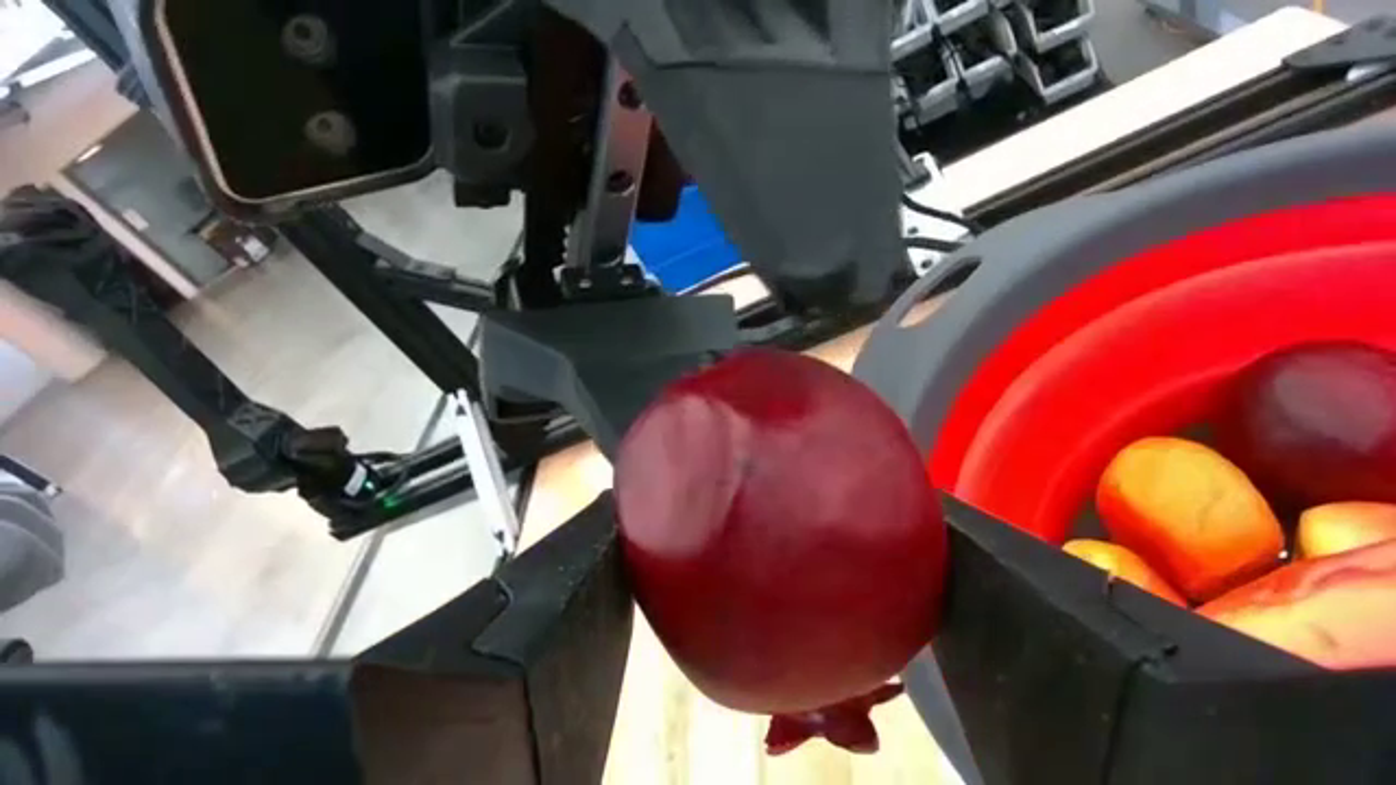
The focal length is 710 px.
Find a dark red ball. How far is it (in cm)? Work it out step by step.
Position in the image: (788, 535)
Opposite edges: (701, 372), (861, 694)
Size in pixels = sqrt((861 - 701)^2 + (694 - 372)^2) = 360 px
Physical size ≈ 4.4 cm
Depth = focal length * physical size / size in pixels = 710 * 4.4 / 360 = 8.7 cm
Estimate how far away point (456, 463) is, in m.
0.77
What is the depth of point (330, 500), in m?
0.76
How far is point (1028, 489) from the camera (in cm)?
20.1
